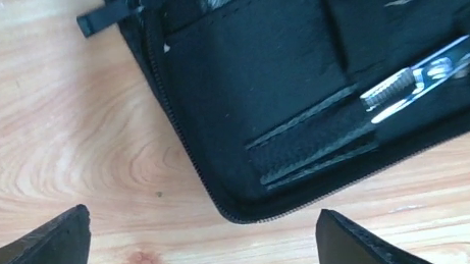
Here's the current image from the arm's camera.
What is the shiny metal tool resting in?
The open black case
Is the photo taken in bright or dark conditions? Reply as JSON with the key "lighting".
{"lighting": "bright"}
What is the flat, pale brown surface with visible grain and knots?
It is a wooden surface, such as a tabletop.
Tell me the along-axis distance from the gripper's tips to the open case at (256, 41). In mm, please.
Approx. 70 mm
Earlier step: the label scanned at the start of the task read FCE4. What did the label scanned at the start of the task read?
FCE4
